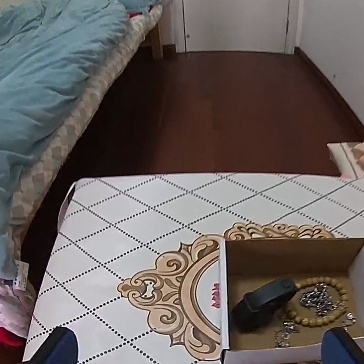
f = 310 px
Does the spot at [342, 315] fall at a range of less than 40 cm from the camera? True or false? true
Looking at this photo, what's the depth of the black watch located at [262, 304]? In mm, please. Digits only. 281
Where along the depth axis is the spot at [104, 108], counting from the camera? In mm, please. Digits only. 1706
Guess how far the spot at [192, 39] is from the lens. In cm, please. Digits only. 228.1
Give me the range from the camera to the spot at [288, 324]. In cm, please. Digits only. 30.6
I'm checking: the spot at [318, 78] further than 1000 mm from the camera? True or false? true
